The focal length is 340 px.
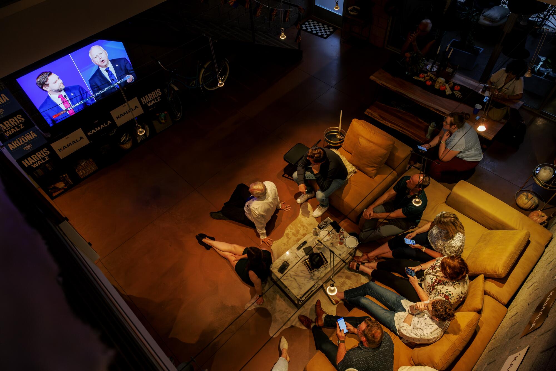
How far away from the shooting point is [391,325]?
3.49m

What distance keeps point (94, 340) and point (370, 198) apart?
13.5 ft

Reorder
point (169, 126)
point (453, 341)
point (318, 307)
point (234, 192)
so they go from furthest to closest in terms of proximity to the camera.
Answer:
1. point (169, 126)
2. point (234, 192)
3. point (318, 307)
4. point (453, 341)

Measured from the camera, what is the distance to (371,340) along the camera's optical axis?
303cm

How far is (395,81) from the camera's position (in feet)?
18.8

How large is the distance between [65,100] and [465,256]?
585 centimetres

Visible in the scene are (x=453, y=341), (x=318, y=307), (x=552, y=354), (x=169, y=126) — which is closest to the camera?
(x=552, y=354)

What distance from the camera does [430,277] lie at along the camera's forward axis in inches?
137

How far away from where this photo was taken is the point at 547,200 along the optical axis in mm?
5000

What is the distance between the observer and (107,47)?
5.09 meters

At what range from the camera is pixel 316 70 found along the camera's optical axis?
712 centimetres

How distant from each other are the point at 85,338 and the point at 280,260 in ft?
10.6

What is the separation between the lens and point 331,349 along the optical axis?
3473mm

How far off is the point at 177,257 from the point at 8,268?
12.2 ft

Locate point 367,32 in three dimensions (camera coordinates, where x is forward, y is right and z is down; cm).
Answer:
(755, 200, -343)

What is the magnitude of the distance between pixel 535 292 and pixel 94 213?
5.52 metres

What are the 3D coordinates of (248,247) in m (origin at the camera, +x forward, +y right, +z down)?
(4.51, -0.40, 0.83)

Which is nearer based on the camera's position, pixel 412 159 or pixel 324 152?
pixel 324 152

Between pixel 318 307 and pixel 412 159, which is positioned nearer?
pixel 318 307

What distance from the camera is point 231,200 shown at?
16.5 ft

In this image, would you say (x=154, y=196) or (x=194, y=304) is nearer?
(x=194, y=304)

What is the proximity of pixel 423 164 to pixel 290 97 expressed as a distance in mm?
3012

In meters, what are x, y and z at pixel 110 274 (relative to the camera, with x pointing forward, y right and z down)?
(4.58, -2.29, 1.21)
